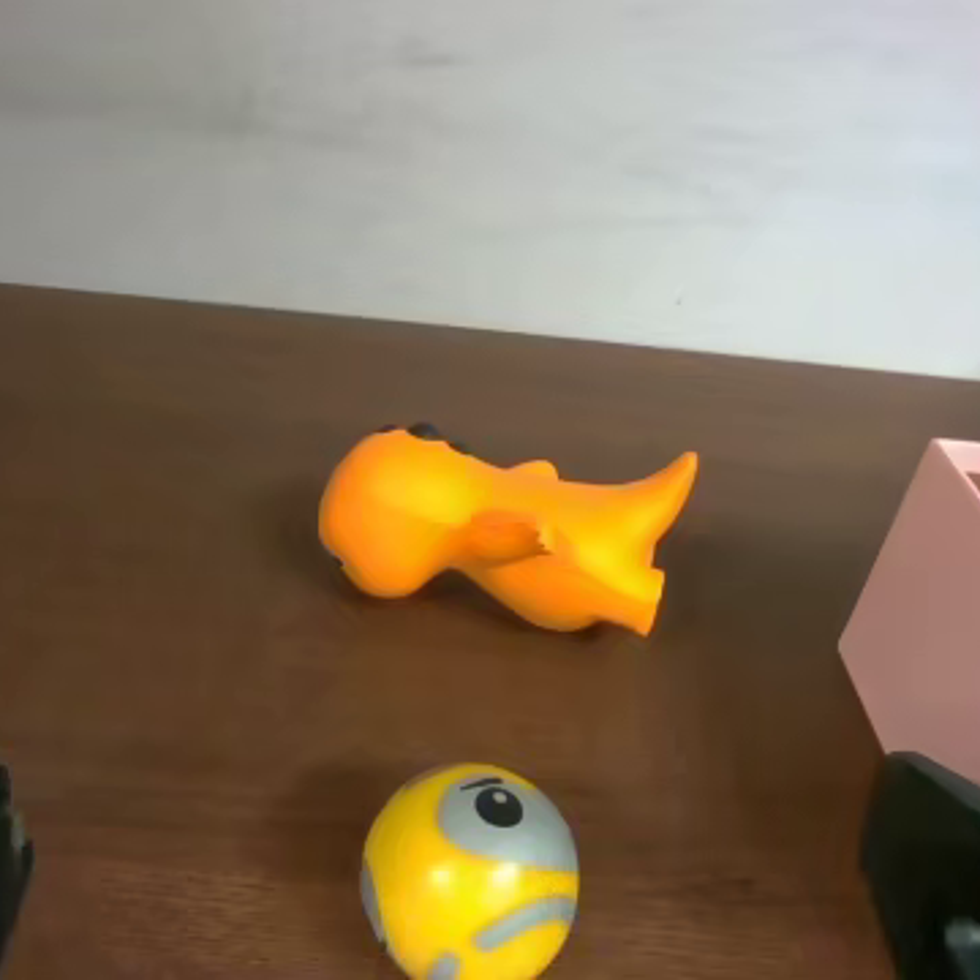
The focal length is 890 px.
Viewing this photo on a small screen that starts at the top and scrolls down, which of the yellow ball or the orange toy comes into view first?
the orange toy
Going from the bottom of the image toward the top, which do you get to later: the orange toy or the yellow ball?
the orange toy
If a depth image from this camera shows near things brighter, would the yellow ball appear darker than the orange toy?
no
